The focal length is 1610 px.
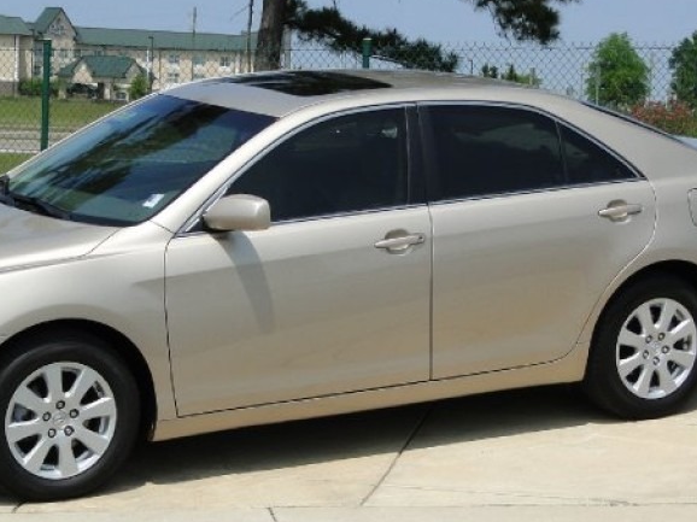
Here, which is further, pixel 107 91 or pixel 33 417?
pixel 107 91

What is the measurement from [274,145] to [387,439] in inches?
60.1

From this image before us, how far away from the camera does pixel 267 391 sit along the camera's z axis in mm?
6650

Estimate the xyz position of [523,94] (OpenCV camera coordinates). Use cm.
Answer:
(82, -78, 760)

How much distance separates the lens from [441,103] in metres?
7.33

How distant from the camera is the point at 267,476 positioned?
6.80m

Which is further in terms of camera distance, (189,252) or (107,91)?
(107,91)

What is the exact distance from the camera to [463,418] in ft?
25.7

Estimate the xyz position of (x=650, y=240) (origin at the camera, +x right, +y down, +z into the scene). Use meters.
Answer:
(1.39, -0.09, 7.48)

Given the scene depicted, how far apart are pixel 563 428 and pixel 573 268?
83 cm

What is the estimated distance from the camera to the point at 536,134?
24.6 feet

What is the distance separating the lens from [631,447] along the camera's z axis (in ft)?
24.0

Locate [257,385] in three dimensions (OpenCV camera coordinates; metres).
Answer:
(-0.38, 0.51, 6.62)

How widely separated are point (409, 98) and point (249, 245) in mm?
1182

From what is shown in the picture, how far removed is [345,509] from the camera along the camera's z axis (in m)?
6.37

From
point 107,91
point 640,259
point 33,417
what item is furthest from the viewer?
point 107,91

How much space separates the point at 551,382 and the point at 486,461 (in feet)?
1.88

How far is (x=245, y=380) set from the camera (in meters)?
6.59

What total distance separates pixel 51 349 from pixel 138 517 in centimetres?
73

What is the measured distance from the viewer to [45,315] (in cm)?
613

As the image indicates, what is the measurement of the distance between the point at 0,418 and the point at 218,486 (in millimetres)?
1034

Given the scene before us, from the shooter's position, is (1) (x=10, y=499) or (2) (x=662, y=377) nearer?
(1) (x=10, y=499)

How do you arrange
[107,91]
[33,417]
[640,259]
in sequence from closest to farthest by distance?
[33,417]
[640,259]
[107,91]
